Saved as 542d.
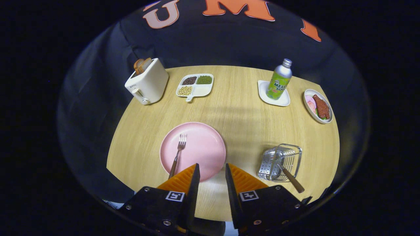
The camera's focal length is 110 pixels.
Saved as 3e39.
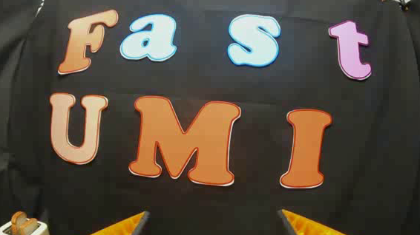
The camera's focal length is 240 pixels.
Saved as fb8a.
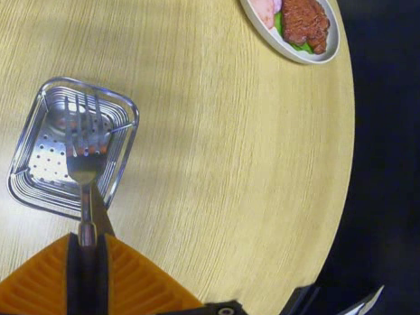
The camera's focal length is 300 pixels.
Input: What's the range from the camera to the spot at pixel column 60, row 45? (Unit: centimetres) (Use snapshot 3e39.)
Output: approximately 88.6 cm
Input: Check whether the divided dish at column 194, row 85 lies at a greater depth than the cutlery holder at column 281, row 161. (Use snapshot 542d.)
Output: yes
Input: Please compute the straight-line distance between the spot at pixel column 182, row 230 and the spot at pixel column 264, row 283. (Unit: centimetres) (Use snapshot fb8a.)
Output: approximately 16.7 cm
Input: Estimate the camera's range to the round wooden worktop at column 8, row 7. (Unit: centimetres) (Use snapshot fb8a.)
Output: approximately 22.3 cm
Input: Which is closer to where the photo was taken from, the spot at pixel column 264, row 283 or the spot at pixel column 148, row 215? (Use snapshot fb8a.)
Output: the spot at pixel column 148, row 215
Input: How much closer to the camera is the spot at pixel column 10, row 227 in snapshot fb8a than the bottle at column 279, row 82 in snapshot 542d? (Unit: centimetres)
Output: 3.7 cm
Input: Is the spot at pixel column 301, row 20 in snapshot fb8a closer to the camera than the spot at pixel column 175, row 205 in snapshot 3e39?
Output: yes
